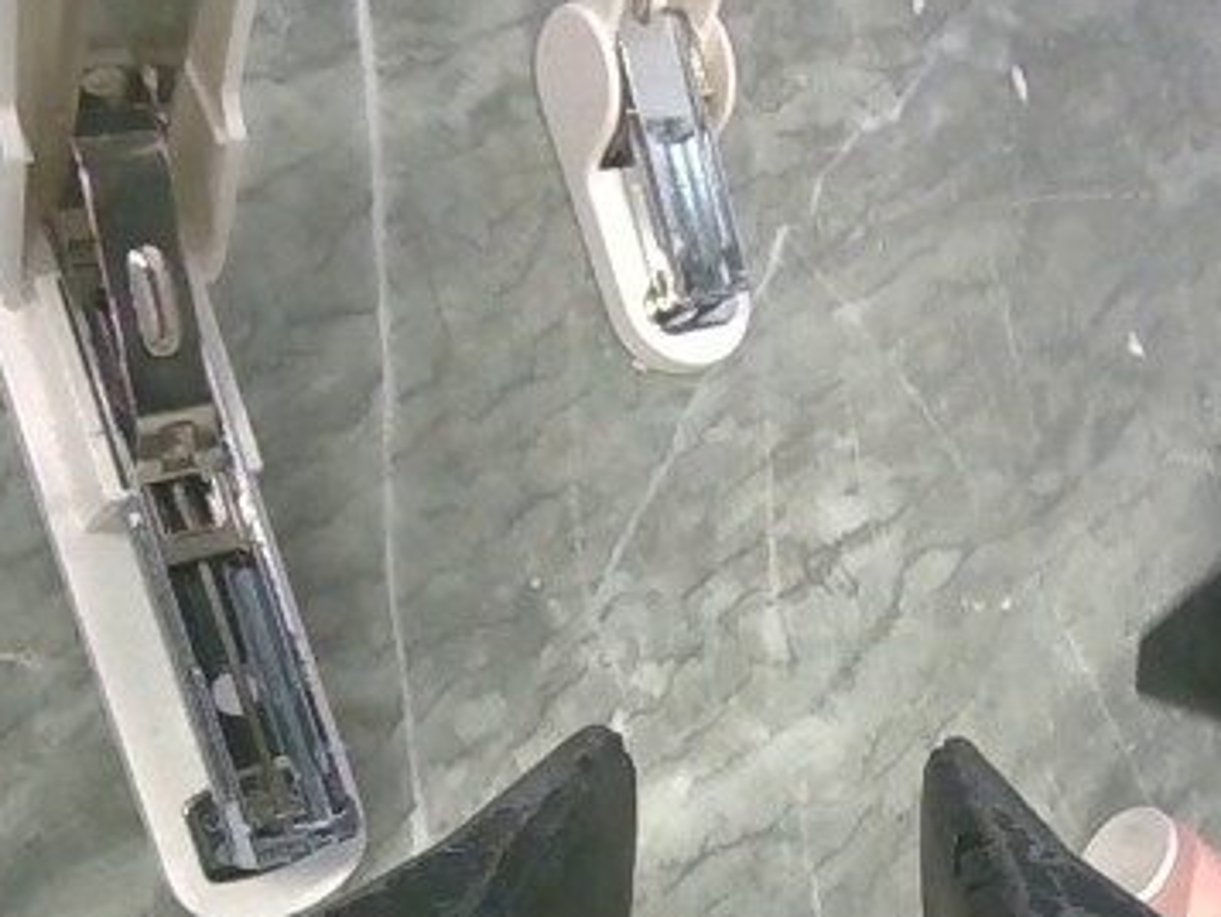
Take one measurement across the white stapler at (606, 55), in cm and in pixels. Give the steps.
True size ≈ 3.6 cm
Opposite edges: (538, 49), (732, 68)
Size in pixels = √((732 - 538)² + (68 - 49)²) = 195 px
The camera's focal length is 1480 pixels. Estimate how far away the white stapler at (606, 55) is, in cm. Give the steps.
Depth = focal length · true size / size in pixels = 1480 · 3.6 / 195 = 27.3 cm
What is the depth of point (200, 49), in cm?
17.7
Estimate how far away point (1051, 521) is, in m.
0.333
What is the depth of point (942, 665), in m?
0.309
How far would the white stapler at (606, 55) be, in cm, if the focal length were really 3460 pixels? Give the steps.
Depth = focal length · true size / size in pixels = 3460 · 3.6 / 195 = 63.9 cm
